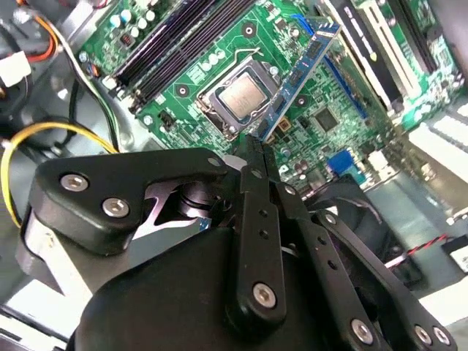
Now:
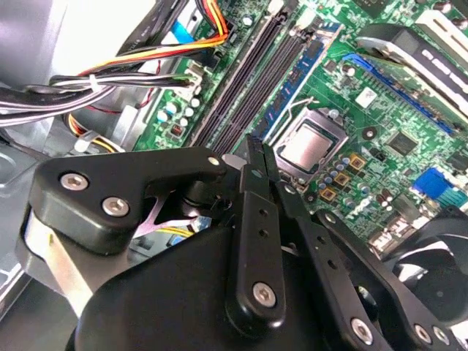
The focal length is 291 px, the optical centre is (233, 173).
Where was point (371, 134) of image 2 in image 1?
[302, 102]
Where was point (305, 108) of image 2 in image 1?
[249, 57]
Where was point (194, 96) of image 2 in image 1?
[149, 7]
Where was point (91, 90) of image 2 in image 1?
out of view
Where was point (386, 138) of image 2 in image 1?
[314, 110]
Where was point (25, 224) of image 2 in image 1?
on the gripper
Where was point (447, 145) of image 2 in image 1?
[361, 132]
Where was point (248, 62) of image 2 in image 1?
out of view
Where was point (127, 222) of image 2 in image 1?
on the gripper
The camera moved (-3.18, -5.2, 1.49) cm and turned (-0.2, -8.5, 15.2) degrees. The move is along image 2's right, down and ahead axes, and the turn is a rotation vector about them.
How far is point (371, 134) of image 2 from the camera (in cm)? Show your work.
Same point in image 1: (302, 102)
Lens distortion: small
Without the rotation = (302, 102) rotated by (0.2, 8.5, -15.2) degrees = (327, 76)
Disparity in y = 76 − 134 = -58 px
Pixels from centre = 76 − 173 = -97 px
Depth = (focal length × move down − pixels from centre × move ahead) ÷ disparity = (291 × (-5.2) − (-97) × 1.49) ÷ (-58) = (-1513.2 − (-144.53)) ÷ (-58) = -1368.67 ÷ (-58) = 23.6 cm
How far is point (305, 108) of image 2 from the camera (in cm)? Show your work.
Same point in image 1: (249, 57)
Lens distortion: small
Without the rotation = (249, 57) rotated by (0.2, 8.5, -15.2) degrees = (261, 49)
Disparity in y = 49 − 108 = -59 px
Pixels from centre = 49 − 173 = -124 px
Depth = (focal length × move down − pixels from centre × move ahead) ÷ disparity = (291 × (-5.2) − (-124) × 1.49) ÷ (-59) = (-1513.2 − (-184.76)) ÷ (-59) = -1328.44 ÷ (-59) = 22.5 cm
